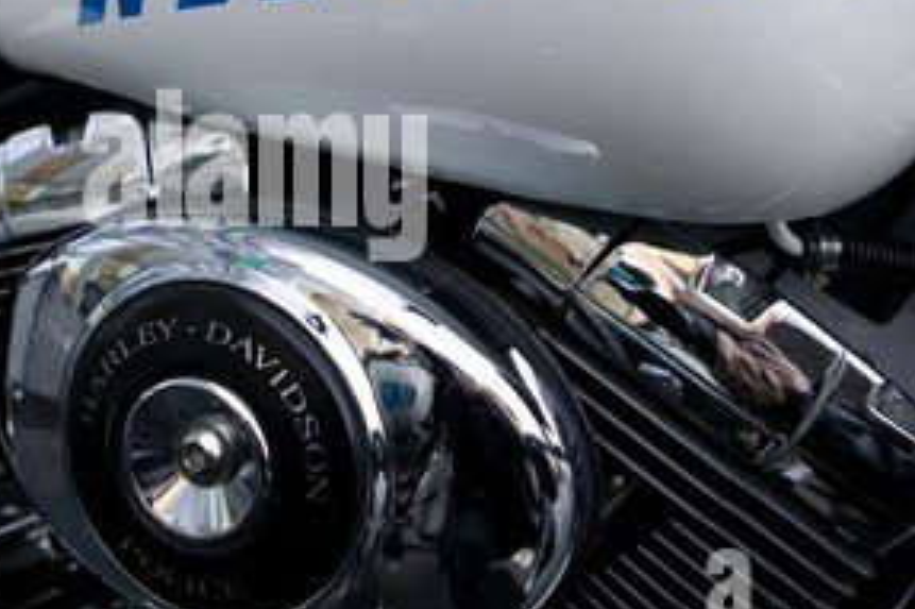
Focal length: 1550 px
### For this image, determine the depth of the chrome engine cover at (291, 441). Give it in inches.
The picture puts the chrome engine cover at (291, 441) at a depth of 26.7 in.

